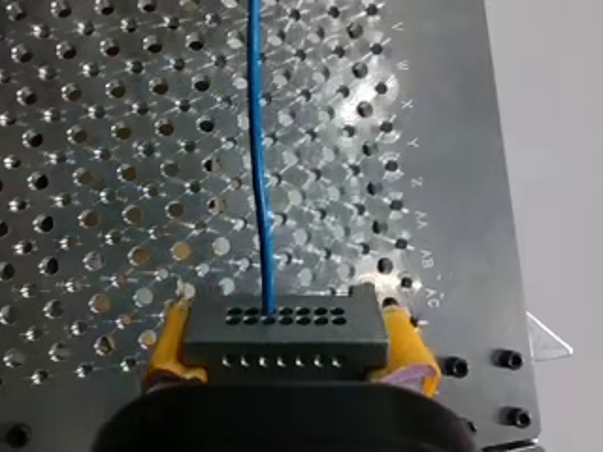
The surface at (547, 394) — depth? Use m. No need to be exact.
0.32 meters from the camera.
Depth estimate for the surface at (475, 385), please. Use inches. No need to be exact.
Roughly 11 inches.
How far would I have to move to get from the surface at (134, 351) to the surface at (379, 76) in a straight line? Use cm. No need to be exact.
Estimated: 18 centimeters.
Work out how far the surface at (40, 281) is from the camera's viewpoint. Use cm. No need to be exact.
I'd estimate 26 centimeters.
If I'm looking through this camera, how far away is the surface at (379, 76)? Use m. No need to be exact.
It's about 0.29 meters away.
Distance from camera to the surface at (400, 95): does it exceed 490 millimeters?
No.
